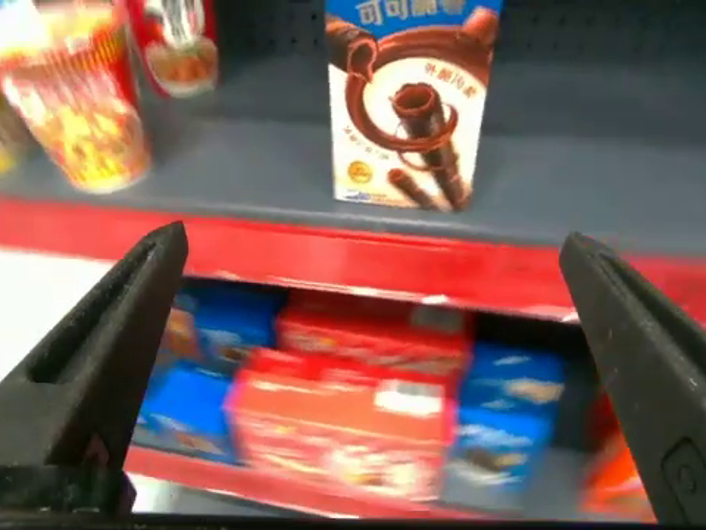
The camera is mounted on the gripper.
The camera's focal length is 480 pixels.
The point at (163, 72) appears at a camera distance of 445 millimeters.
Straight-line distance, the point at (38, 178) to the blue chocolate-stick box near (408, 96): 282 millimeters.
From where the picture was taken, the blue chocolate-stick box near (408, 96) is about 265 millimeters away.
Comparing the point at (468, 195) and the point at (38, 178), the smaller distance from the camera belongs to the point at (468, 195).
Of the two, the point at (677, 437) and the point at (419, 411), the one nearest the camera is the point at (677, 437).
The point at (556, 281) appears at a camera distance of 291 millimeters.
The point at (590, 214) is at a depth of 309 millimeters.
